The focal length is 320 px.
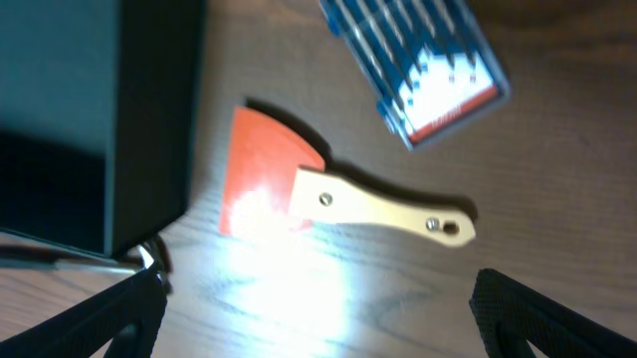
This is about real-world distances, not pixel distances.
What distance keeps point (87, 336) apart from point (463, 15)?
235mm

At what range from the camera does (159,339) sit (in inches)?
11.79

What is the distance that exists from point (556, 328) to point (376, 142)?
6.90 inches

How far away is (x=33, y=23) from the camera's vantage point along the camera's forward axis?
24.4cm

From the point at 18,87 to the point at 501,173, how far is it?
375 millimetres

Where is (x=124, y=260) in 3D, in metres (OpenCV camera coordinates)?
(-0.167, 0.072, 0.281)

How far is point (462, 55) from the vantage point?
0.205 metres

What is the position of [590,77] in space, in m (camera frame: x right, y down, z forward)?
(0.174, -0.063, 0.202)

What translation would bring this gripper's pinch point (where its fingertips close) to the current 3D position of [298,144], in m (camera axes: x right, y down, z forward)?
(-0.012, -0.058, 0.131)

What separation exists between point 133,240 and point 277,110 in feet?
0.420

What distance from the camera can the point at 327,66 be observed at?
22.3 centimetres

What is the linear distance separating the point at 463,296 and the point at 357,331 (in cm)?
8.9

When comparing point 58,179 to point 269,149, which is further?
point 58,179

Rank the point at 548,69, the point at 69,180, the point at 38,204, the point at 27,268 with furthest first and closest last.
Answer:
the point at 27,268 → the point at 69,180 → the point at 38,204 → the point at 548,69

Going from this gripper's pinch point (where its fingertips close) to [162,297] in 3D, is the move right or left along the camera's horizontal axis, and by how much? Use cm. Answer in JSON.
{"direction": "left", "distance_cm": 4.5}

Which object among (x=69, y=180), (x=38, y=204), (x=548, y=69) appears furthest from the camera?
(x=69, y=180)

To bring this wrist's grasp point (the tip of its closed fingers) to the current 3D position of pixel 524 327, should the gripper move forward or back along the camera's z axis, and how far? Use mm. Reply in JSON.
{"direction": "back", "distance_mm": 23}

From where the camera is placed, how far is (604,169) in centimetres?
21.3

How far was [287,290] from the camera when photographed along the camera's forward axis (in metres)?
0.268

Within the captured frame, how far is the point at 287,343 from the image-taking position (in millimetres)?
280

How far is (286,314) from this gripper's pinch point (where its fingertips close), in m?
0.198

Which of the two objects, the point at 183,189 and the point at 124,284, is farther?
the point at 183,189

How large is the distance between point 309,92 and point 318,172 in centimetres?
5.7

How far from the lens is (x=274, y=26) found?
0.728ft

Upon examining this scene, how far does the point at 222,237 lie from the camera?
0.870 ft

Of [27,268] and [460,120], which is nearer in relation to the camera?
[460,120]

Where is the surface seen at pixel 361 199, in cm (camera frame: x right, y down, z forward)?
(3.2, 1.5, 22.5)
